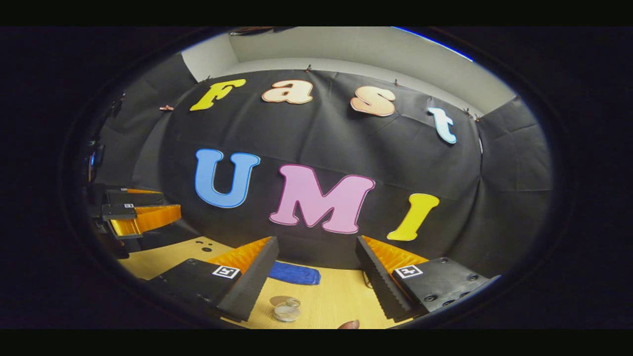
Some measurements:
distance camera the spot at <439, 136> About 29 inches.
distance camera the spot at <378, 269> About 3 inches.
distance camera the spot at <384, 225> About 29 inches.
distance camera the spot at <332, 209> About 29 inches.
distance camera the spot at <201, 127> About 25 inches.
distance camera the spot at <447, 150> About 29 inches.
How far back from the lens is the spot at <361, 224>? About 29 inches.
